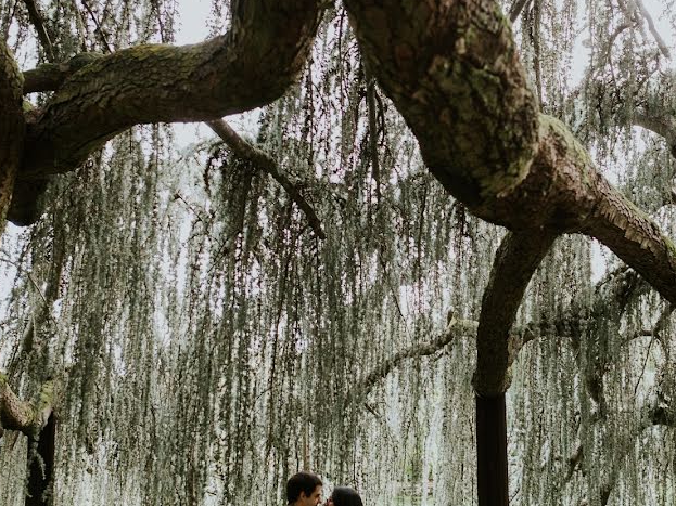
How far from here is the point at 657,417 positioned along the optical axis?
3091 mm

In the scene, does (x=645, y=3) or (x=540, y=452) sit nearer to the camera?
(x=645, y=3)

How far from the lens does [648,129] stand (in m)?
2.56

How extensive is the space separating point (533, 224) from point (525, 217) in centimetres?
7

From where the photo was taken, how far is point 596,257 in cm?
267

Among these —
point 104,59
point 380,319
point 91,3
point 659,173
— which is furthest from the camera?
point 659,173

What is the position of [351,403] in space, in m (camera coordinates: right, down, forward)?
(0.03, 0.38, 2.00)

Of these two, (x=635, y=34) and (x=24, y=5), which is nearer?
(x=24, y=5)

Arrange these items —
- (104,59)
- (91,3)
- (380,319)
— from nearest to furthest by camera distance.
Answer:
(104,59) → (91,3) → (380,319)

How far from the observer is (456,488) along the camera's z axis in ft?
11.2

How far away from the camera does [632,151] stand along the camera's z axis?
7.90ft

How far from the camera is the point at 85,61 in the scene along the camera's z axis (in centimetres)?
145

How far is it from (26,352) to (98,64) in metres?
1.00

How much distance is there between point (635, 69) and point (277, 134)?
111cm

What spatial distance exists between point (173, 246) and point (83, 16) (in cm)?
85

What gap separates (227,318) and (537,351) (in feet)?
4.85

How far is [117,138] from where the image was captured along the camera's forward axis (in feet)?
5.79

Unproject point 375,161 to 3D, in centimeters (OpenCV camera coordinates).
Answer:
(8, -20, 175)

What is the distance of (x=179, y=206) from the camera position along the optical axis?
2.52 meters

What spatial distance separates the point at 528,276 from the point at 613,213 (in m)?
0.35

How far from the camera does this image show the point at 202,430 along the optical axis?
76.0 inches

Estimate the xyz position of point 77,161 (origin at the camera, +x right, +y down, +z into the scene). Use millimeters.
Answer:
(-465, -163, 1445)

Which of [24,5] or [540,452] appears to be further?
[540,452]
